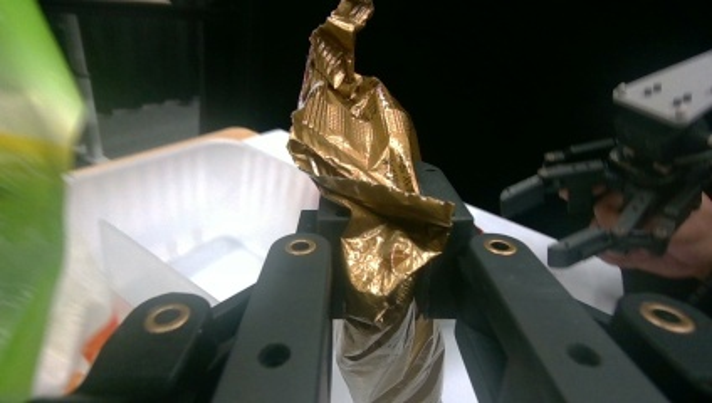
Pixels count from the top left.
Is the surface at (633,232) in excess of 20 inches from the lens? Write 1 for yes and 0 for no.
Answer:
0
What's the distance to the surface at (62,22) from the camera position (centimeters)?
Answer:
132.4 centimeters
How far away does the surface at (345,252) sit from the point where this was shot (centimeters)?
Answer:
8.6 centimeters
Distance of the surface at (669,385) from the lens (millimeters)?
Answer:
52 millimeters
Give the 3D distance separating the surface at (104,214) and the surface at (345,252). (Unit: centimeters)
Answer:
23.1 centimeters
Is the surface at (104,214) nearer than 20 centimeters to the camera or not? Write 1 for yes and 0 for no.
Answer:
0
